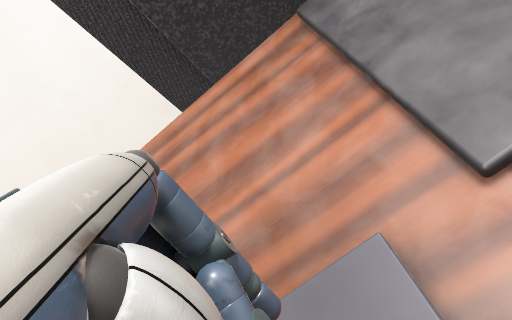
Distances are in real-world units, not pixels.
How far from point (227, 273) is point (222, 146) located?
33.0 cm

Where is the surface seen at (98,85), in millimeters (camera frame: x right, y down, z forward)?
(-590, -279, 1407)

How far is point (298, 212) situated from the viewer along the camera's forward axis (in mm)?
332

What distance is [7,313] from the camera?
5.6 centimetres

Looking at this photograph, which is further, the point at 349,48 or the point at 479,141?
the point at 349,48

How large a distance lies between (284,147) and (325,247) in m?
0.125

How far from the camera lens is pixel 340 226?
29.9cm

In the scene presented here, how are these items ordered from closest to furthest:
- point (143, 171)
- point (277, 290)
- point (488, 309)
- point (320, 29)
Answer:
1. point (143, 171)
2. point (488, 309)
3. point (277, 290)
4. point (320, 29)

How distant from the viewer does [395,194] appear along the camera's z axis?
28.6 centimetres

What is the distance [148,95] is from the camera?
1.488 meters

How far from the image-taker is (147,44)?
725 millimetres

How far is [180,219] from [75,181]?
0.049 metres

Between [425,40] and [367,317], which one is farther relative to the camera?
[425,40]

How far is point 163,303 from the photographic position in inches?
3.08

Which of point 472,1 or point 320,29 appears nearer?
point 472,1

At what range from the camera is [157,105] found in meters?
1.525

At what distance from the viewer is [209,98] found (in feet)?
1.756

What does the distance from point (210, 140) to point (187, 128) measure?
0.219ft

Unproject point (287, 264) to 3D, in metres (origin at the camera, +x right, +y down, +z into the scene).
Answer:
(0.026, 0.086, 0.310)

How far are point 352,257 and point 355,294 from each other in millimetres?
25

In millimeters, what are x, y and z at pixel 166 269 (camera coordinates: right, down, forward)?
(-20, 24, 84)

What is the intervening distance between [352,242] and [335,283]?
42mm

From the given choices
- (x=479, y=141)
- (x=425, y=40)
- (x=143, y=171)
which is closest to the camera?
(x=143, y=171)
